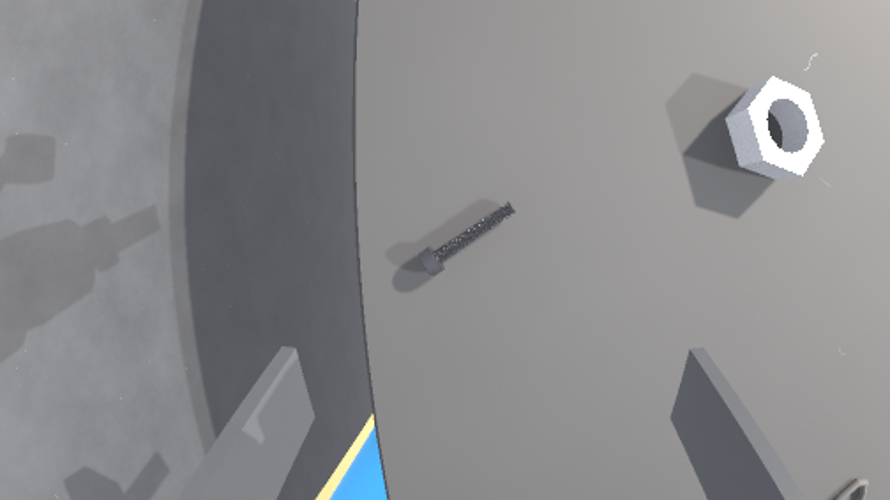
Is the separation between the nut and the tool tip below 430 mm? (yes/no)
Yes.
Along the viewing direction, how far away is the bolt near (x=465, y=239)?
165 mm.
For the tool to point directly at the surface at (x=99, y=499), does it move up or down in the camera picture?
Down.
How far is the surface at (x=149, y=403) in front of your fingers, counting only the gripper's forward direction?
142 mm.
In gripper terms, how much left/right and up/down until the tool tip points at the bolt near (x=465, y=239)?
Left 11 mm, then up 8 mm.
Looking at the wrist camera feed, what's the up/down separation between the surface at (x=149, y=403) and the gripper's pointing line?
Down 185 mm.
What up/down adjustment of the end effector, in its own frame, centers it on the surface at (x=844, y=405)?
Down 86 mm.
